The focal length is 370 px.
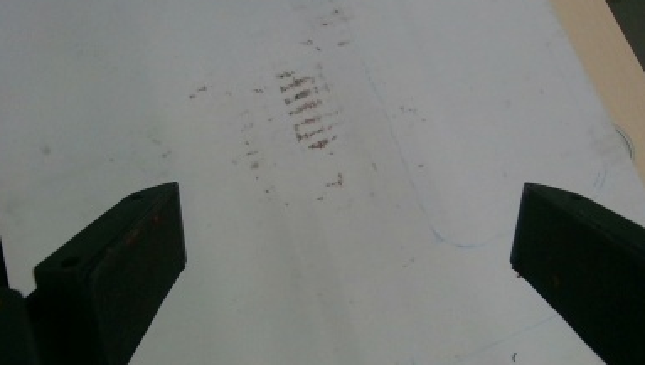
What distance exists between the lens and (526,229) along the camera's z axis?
93 millimetres

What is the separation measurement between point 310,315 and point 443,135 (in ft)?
0.598

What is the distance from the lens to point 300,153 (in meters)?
0.292

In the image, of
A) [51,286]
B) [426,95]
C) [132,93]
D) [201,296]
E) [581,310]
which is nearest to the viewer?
[51,286]

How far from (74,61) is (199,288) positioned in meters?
0.205

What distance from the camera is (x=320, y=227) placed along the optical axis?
0.282 meters

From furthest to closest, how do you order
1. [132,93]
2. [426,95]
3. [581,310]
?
[426,95] → [132,93] → [581,310]

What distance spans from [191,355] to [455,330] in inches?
7.64

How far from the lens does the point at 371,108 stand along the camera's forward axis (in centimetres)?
30.8

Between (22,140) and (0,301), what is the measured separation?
0.278 metres

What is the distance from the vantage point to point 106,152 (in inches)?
10.71

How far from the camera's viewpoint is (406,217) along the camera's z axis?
29.4 cm

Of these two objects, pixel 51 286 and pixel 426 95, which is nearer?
pixel 51 286

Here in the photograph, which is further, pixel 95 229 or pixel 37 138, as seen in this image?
pixel 37 138

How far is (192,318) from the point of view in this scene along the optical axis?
25.7cm

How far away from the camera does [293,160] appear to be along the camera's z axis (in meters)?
0.290

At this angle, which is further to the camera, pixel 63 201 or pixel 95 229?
pixel 63 201

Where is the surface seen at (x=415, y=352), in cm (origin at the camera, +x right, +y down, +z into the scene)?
(6.8, 12.6, 27.4)

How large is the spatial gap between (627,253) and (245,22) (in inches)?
12.18

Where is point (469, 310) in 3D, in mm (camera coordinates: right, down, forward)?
(113, 99, 286)

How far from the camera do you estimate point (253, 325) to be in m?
0.262

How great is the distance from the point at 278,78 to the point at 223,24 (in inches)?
2.67

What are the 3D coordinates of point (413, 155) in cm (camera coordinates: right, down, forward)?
(7.5, -2.2, 30.5)
